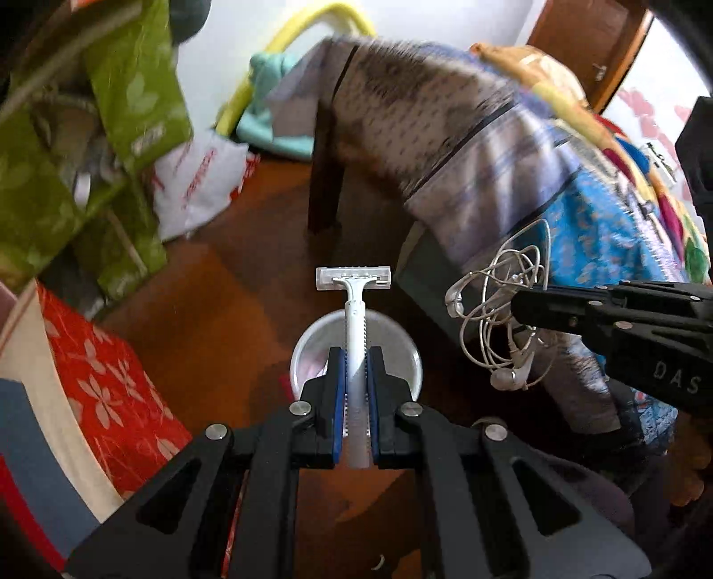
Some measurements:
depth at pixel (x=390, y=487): 17.4 inches
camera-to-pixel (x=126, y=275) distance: 18.2 inches
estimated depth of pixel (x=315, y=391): 3.7 inches
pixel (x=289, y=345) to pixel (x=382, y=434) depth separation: 18.5 inches
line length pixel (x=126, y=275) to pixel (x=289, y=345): 16.7 inches
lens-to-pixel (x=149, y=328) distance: 19.1 inches
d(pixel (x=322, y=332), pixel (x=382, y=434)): 13.0 inches
